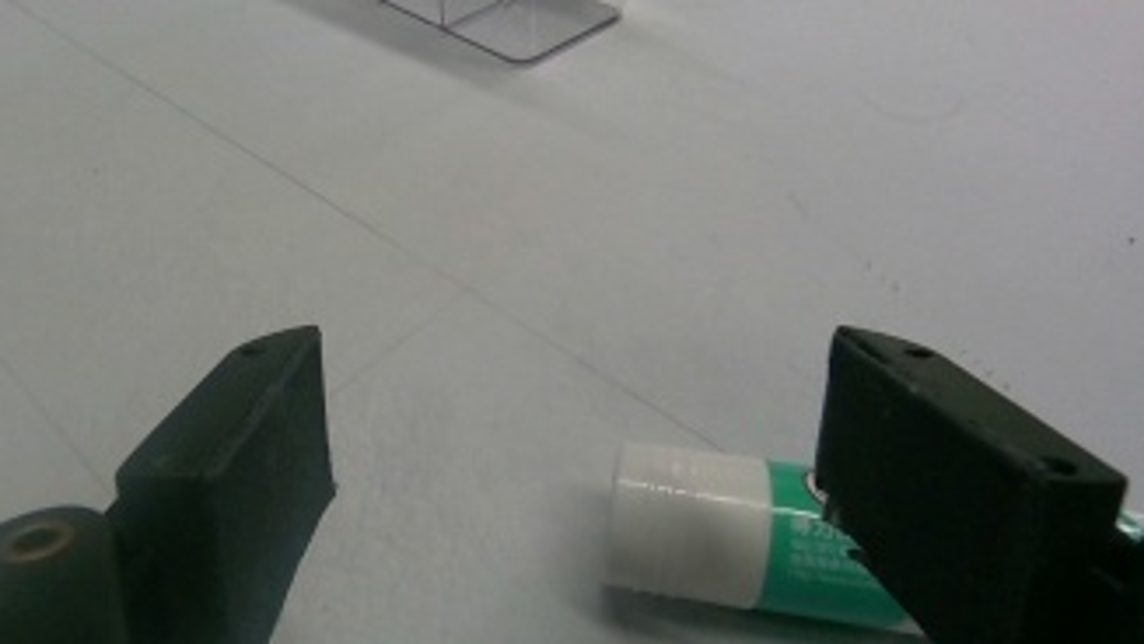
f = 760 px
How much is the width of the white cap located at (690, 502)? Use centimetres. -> The white cap located at (690, 502): about 2.6 centimetres.
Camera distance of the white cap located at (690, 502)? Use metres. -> Around 0.132 metres.
